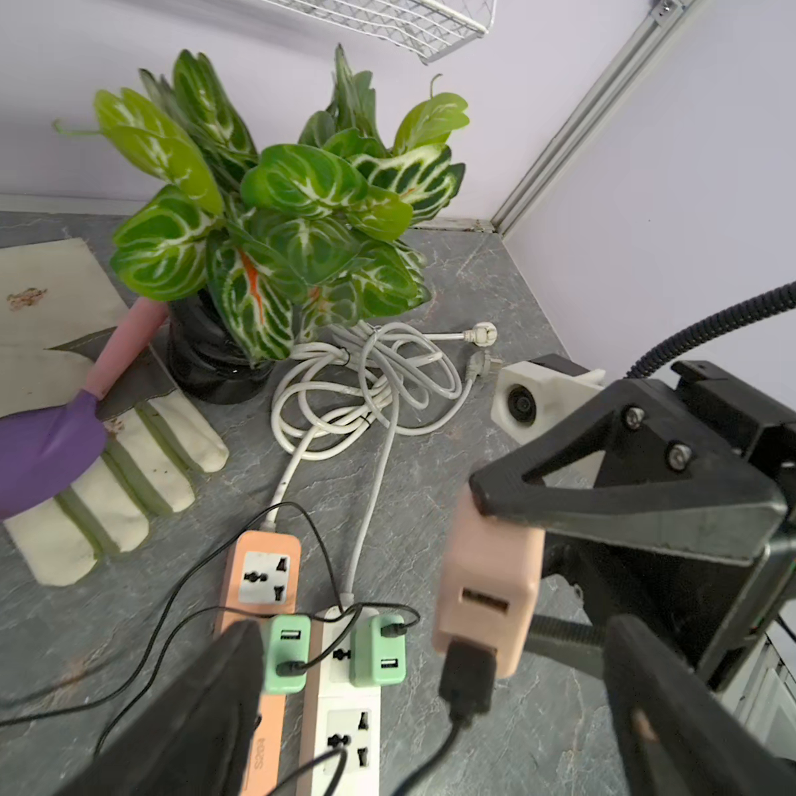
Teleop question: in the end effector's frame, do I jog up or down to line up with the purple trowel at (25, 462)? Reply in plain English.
It's down.
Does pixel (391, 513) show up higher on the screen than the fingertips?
Yes.
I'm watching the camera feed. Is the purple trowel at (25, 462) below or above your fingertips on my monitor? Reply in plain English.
In the photo, the purple trowel at (25, 462) is above the fingertips.
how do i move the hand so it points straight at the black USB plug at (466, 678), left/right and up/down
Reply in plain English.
That's 1.0 centimetres right and 2.0 centimetres down.
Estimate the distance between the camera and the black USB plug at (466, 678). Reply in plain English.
10.9 centimetres, roughly.
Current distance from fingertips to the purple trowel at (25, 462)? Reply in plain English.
I estimate 34.6 centimetres.
